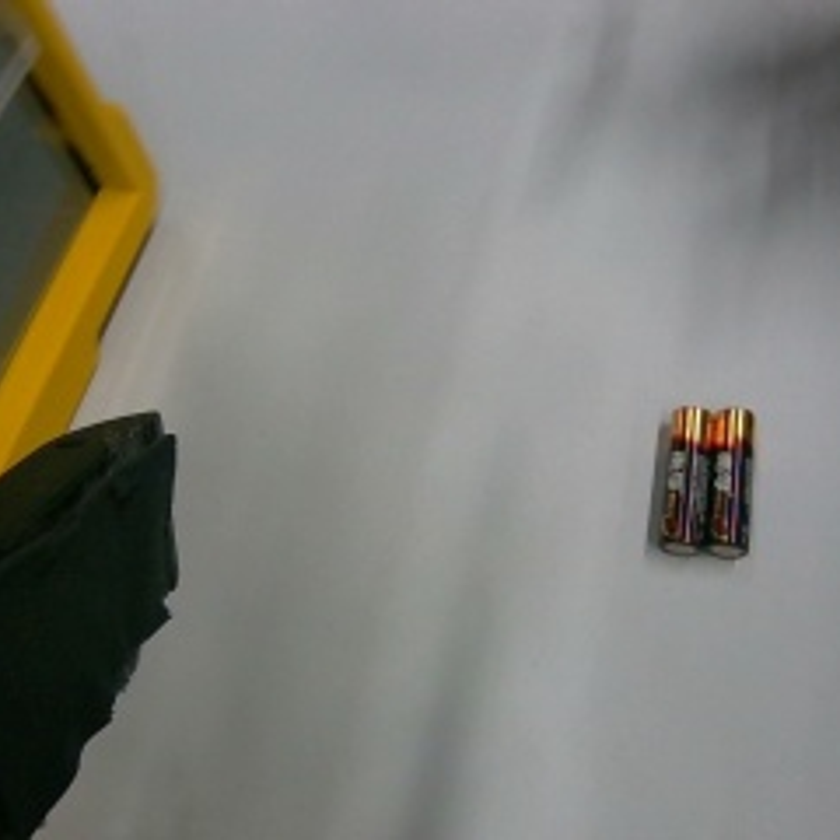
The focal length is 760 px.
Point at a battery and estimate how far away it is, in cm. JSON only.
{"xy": [729, 428], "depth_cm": 25.6}
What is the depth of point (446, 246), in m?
0.305
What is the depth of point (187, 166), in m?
0.324
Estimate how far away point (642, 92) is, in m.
0.341
